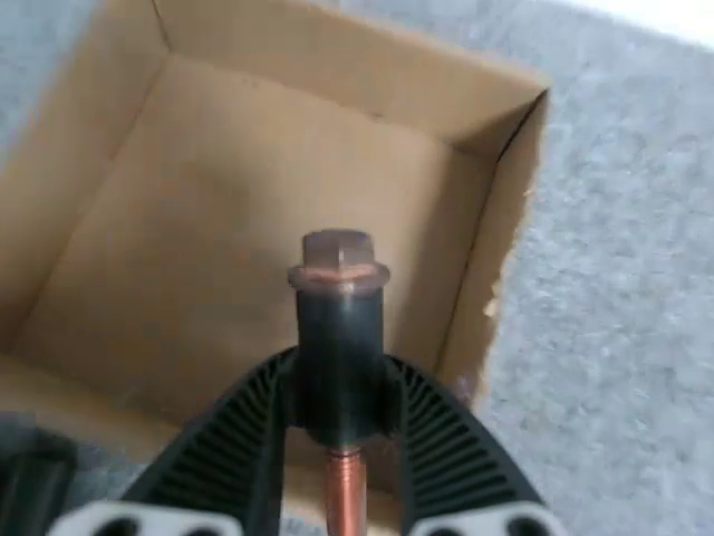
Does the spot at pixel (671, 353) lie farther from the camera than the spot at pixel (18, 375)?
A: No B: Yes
B
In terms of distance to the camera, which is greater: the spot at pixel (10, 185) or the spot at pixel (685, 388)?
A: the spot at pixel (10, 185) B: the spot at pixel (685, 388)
B
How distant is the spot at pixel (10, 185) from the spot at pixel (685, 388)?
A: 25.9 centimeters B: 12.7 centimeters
A
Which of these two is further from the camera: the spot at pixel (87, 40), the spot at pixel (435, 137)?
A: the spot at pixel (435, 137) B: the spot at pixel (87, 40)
A
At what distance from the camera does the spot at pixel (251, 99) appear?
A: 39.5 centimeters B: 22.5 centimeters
B
